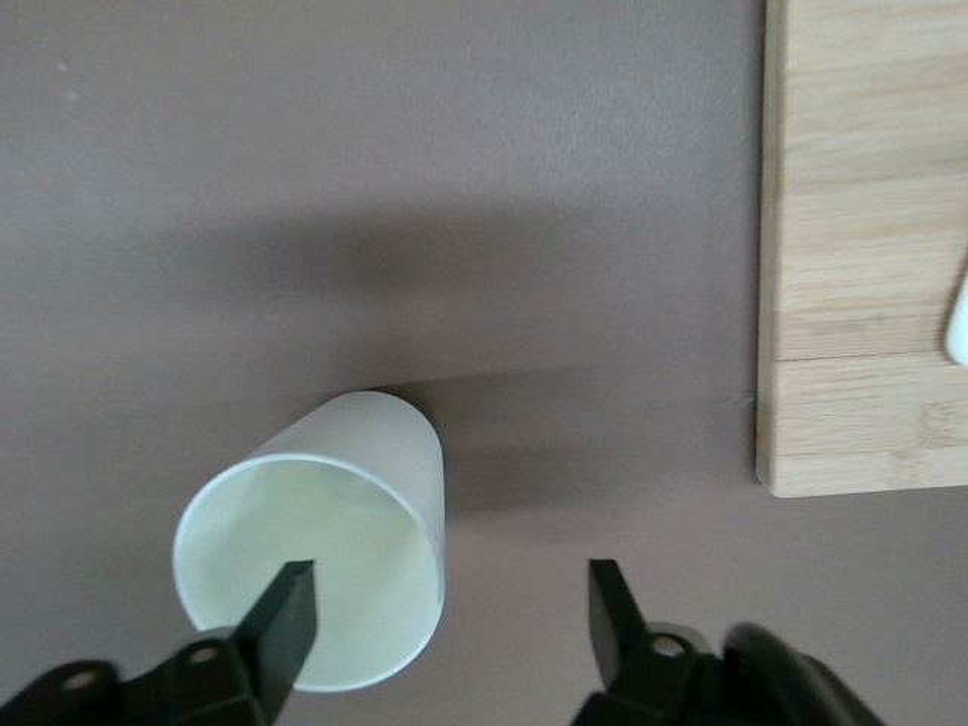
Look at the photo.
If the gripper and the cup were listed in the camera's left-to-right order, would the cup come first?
yes

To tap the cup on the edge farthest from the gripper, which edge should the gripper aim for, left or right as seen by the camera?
left

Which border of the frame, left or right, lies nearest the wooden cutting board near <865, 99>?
right

